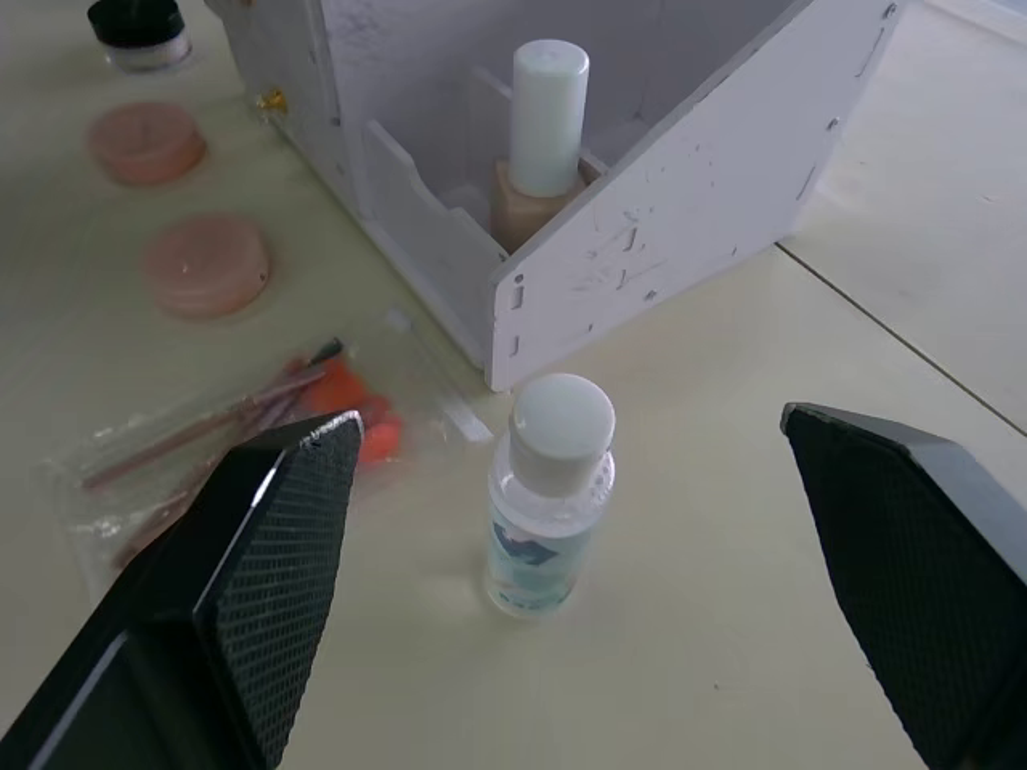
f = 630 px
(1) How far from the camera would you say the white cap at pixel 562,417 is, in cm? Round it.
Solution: 14
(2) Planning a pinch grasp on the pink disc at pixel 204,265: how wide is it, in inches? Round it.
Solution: 2
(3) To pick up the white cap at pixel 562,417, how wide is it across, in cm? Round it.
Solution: 2
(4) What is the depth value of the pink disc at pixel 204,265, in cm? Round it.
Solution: 28
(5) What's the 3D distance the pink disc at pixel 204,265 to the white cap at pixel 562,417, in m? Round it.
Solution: 0.21
